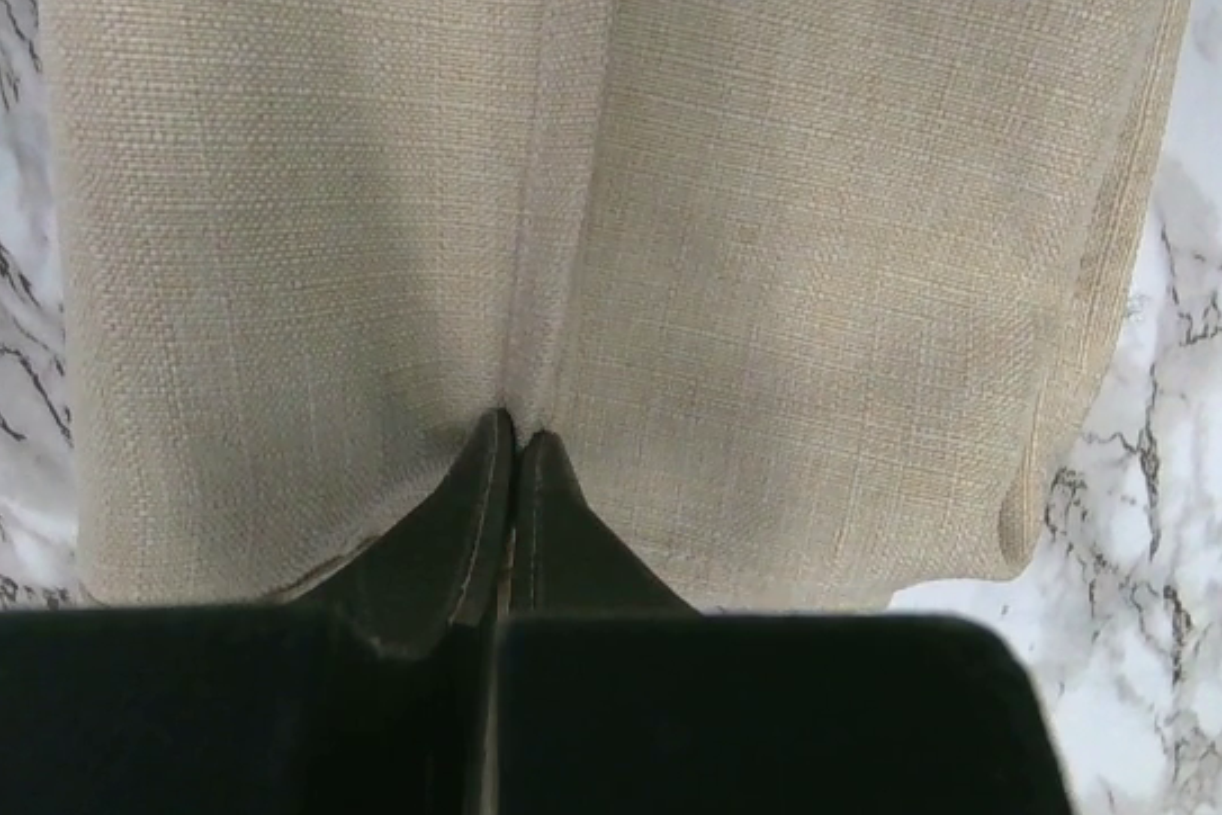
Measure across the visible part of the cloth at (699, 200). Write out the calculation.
Physical size ≈ 17.0 cm
Edge pixels: (59, 200), (1144, 200)
Size in the image = 1144 - 59 = 1085 px
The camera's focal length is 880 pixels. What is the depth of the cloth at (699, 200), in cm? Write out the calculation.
Depth = focal length · physical size / size in the image = 880 · 17.0 / 1085 = 13.8 cm
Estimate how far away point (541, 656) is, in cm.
3.2
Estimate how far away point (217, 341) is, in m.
0.12
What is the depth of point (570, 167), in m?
0.14
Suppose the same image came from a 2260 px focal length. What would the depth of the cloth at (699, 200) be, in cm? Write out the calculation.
Depth = focal length · physical size / size in the image = 2260 · 17.0 / 1085 = 35.4 cm
